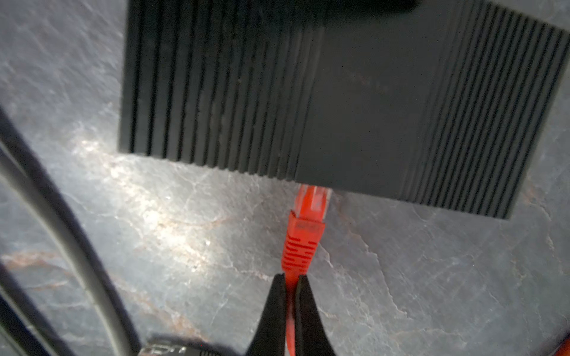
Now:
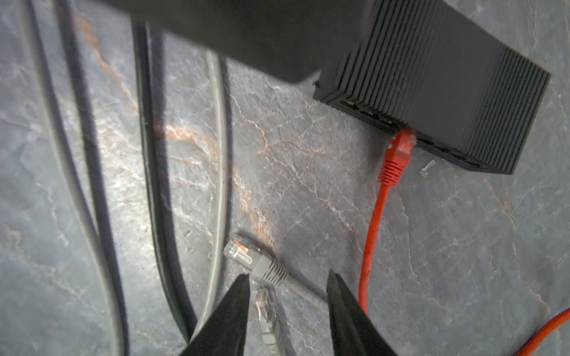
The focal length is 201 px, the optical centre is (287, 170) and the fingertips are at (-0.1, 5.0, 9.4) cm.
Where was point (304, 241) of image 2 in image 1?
[239, 321]
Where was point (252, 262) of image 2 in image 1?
out of view
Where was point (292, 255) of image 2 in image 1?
[229, 338]
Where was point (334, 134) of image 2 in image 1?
[232, 190]
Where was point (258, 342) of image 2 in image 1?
out of view
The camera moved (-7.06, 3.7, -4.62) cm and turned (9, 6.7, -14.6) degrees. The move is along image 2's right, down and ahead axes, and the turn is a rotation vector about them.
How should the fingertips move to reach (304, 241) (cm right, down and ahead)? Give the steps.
In image 1: (239, 321)
Lens distortion: small
Corrected for the turn = (239, 321) rotated by (-9, -6.7, 14.6) degrees = (155, 362)
Shift in x = 155 - 304 = -149 px
Pixels from centre = 155 - 287 = -132 px
Depth = (focal length · move right - pixels from centre · move ahead) / shift = (201 · (-7.06) - (-132) · (-4.62)) / (-149) = (-1419.06 - 609.84) / (-149) = -2028.9 / (-149) = 13.6 cm
Right of the camera ≈ 1.1 cm
Down from the camera ≈ 4.5 cm
Offset = (right, down, depth) - fingertips = (1.1, 4.5, 13.6) - (-0.1, 5.0, 9.4) = (1.2, -0.5, 4.2) cm
Between the fingers? no
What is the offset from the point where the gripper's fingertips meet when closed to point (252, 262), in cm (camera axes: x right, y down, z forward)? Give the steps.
In image 1: out of view, so can't triangulate
Estimated depth ≈ 12.4 cm
Right of the camera ≈ -2.2 cm
Down from the camera ≈ 5.3 cm
Offset = (right, down, depth) - fingertips = (-2.2, 5.3, 12.4) - (-0.1, 5.0, 9.4) = (-2.1, 0.3, 3.0) cm
Between the fingers? no
